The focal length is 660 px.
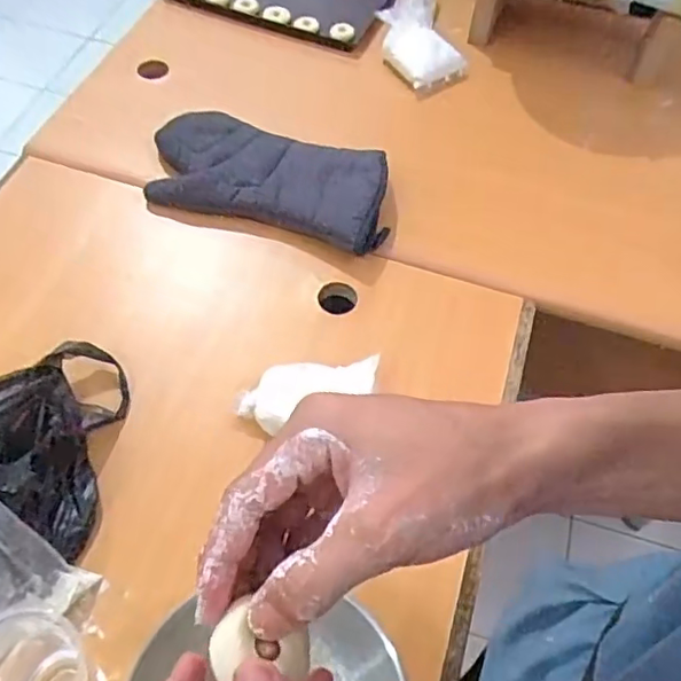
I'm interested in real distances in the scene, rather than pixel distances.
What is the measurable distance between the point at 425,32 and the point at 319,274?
504 millimetres

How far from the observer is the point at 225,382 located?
0.806 metres

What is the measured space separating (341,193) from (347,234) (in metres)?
0.058

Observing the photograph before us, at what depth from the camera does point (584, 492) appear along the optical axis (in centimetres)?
26.6

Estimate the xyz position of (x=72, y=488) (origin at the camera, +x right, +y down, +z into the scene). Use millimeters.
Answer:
(-264, 147, 647)

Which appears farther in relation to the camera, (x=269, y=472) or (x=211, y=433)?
(x=211, y=433)

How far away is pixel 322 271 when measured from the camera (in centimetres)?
84.9

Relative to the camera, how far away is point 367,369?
0.729 meters

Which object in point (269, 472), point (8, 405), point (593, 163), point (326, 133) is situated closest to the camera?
point (269, 472)

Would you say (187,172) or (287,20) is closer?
(187,172)

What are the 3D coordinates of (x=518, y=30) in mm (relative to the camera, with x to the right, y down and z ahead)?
(310, -540, 1141)

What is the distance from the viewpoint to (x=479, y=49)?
115.5cm

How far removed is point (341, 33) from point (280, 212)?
0.438m

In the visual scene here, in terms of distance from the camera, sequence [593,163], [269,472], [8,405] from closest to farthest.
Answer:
[269,472] → [8,405] → [593,163]

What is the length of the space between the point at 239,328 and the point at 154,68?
510 millimetres

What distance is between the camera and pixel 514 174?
1.011 m

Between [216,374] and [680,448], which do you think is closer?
[680,448]

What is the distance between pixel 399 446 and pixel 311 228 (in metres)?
0.657

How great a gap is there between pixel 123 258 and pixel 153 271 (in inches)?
1.68

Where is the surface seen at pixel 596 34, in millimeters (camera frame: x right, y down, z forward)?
(456, -543, 1166)

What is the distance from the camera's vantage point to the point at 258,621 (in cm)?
24.0

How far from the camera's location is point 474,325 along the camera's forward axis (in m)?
0.823

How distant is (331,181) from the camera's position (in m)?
0.874
